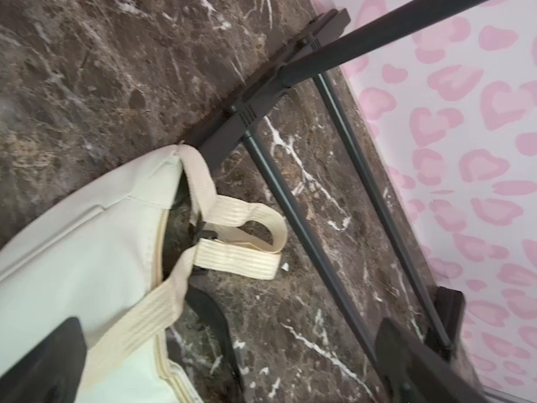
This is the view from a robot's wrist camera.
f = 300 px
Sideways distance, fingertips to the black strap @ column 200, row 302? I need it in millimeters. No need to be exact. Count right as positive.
-26

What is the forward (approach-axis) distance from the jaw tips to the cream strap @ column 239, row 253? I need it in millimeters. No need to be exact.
145

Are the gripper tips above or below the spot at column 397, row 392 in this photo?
above

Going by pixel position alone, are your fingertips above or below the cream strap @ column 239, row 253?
below

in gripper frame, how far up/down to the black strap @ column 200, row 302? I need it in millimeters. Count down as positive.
+145

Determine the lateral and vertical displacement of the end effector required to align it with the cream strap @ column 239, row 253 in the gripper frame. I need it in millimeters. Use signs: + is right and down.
[+9, +103]

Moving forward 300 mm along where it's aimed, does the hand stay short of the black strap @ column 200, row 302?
no

